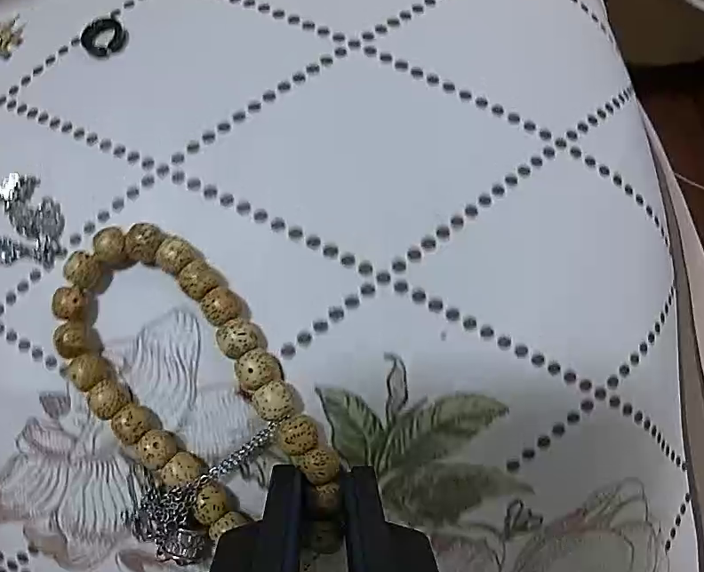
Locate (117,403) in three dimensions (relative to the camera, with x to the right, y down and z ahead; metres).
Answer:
(-0.055, 0.027, 0.119)

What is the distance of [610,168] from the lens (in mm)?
140

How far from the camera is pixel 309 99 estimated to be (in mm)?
137

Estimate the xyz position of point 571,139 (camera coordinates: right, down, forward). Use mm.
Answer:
(61, -41, 140)

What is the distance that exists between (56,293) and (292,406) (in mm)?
65

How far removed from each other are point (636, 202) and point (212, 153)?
116 mm

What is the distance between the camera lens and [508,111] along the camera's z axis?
0.461ft

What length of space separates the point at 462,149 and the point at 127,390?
0.103m

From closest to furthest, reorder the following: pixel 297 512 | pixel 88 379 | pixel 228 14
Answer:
pixel 297 512
pixel 88 379
pixel 228 14

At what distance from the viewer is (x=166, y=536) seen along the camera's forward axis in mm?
117

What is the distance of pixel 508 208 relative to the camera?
13.6 centimetres

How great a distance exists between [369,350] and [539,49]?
0.101 meters

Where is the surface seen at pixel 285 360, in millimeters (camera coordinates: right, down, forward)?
(-15, 17, 126)

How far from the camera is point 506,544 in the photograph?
12.2cm

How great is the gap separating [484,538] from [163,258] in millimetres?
104

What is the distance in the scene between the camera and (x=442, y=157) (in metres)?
0.137

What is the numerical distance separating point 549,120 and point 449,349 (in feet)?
0.230

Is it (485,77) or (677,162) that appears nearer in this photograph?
(485,77)

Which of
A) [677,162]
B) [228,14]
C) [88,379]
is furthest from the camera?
[677,162]

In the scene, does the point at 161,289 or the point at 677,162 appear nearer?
the point at 161,289

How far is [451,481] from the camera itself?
0.124m

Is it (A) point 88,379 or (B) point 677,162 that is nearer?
(A) point 88,379

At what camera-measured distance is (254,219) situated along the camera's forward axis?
0.430 feet
